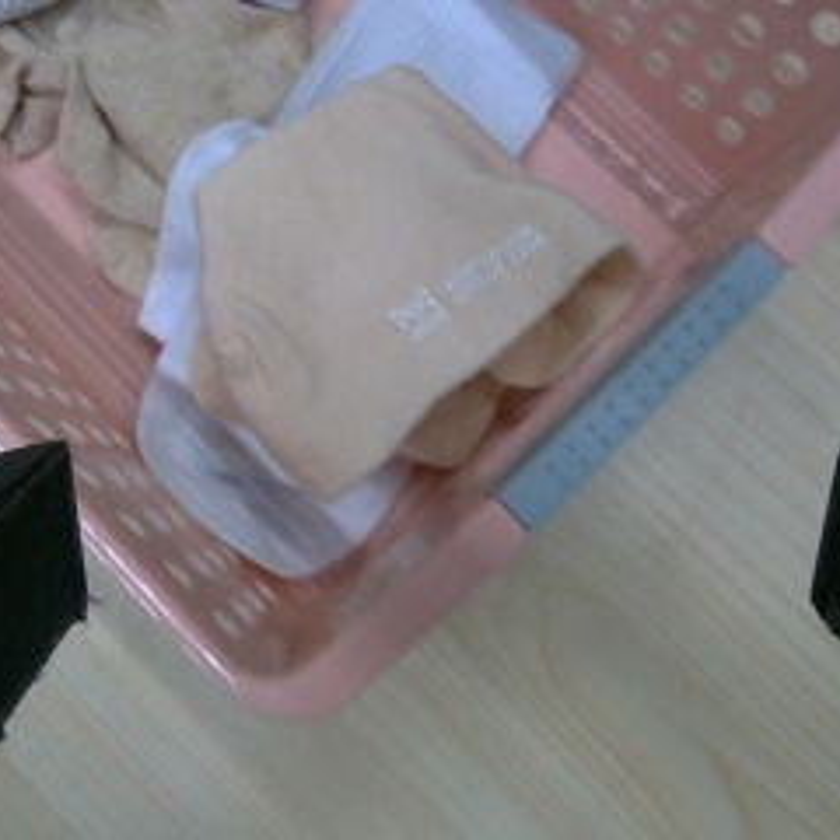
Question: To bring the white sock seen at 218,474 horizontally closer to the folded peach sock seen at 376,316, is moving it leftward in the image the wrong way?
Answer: Yes

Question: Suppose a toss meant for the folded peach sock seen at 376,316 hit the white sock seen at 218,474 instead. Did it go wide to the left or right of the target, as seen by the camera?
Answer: Left

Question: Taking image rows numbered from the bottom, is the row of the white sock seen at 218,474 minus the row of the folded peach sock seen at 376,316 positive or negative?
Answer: Negative

